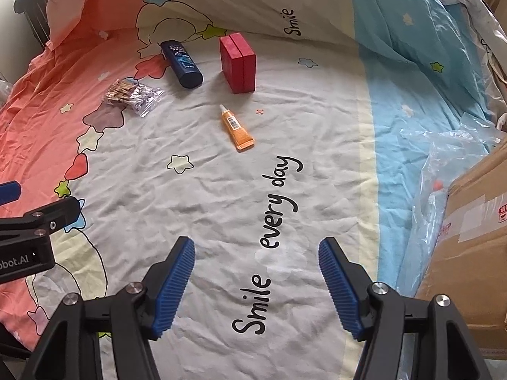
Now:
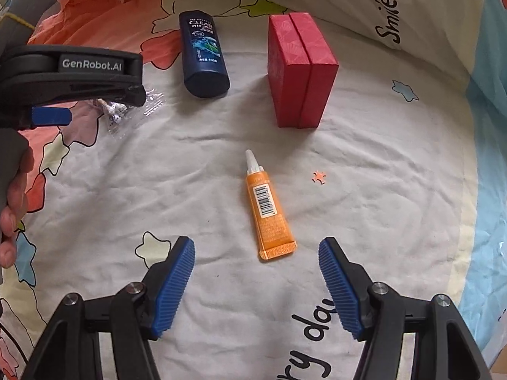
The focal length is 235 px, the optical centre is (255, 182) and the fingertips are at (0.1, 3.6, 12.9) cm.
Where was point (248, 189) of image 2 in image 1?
[224, 120]
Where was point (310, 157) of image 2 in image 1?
[253, 104]
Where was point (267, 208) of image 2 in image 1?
[235, 125]
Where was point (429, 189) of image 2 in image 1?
[328, 107]
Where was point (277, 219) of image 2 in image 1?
[242, 129]
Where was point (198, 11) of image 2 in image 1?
[172, 40]
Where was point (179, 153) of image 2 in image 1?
[183, 116]
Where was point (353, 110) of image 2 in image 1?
[274, 78]
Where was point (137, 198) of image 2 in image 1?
[163, 142]
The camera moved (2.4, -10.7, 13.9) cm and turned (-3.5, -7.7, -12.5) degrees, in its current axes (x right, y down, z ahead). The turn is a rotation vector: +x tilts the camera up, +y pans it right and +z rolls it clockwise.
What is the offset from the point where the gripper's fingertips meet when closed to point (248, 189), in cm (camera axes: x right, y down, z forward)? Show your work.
Same point in image 1: (224, 120)
Lens distortion: small
Without the rotation = (224, 120) rotated by (3.5, 7.7, 12.5) degrees = (271, 103)
Disparity in y = 103 - 189 = -86 px
Pixels from centre = 103 - 182 = -79 px
Depth = (focal length * move down - pixels from centre * move ahead) / disparity = (235 * (-10.7) - (-79) * 13.9) / (-86) = (-2514.5 - (-1098.1)) / (-86) = -1416.4 / (-86) = 16.5 cm
Right of the camera = (x - centre x) * depth / focal length = (248 - 255) * 16.5 / 235 = -0.5 cm
Down from the camera = (y - centre y) * depth / focal length = (189 - 182) * 16.5 / 235 = 0.5 cm
Offset = (right, down, depth) - fingertips = (-0.5, 0.5, 16.5) - (0.1, 3.6, 12.9) = (-0.6, -3.1, 3.6) cm
Between the fingers? no
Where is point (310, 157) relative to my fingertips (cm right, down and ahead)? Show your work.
Same point in image 1: (253, 104)
Lens distortion: too large to triangulate
Depth by eye: about 17.6 cm
Right of the camera = (x - centre x) * depth / focal length = (310 - 255) * 17.6 / 235 = 4.1 cm
Down from the camera = (y - centre y) * depth / focal length = (157 - 182) * 17.6 / 235 = -1.9 cm
Offset = (right, down, depth) - fingertips = (4.1, -1.9, 17.6) - (0.1, 3.6, 12.9) = (4.0, -5.5, 4.7) cm
Between the fingers? no
